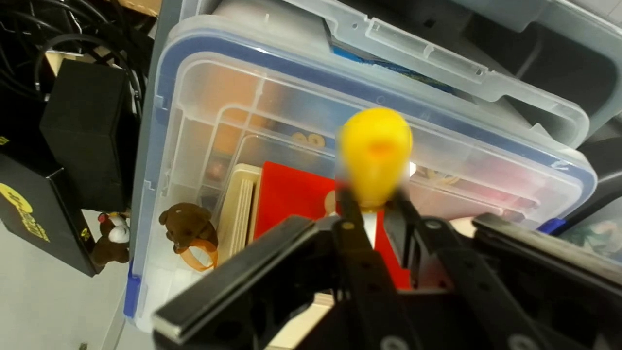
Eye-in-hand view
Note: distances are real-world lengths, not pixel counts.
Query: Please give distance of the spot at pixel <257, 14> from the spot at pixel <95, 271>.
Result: about 46.1 cm
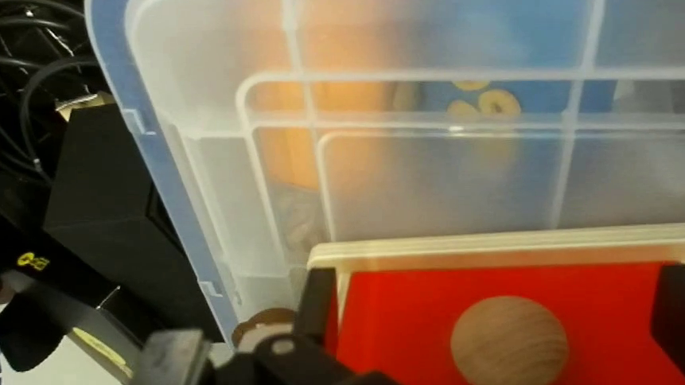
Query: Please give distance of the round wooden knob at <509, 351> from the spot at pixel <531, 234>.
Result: about 4.6 cm
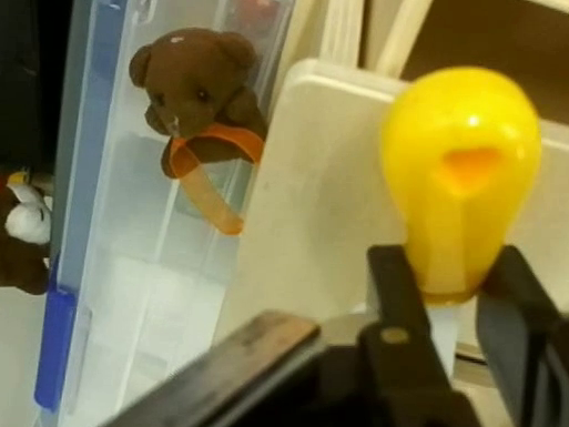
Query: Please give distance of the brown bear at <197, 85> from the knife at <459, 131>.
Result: about 14.7 cm
